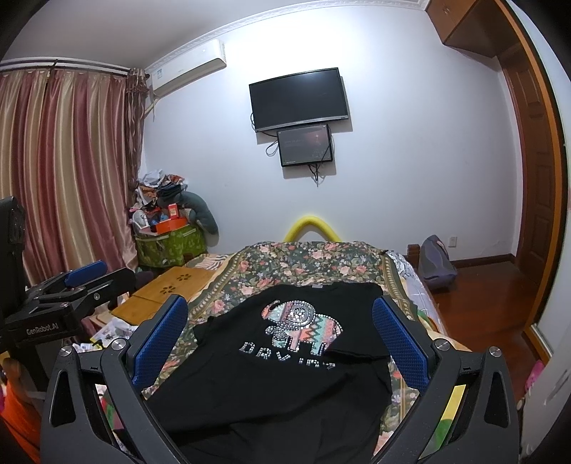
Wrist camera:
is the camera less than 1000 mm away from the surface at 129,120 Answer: no
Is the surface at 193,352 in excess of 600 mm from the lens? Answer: no
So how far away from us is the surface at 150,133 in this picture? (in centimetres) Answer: 193.3 cm
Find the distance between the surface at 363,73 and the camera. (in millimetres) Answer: 1287 mm
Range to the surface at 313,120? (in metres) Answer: 1.458 m
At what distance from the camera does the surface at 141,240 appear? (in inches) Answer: 68.5 in
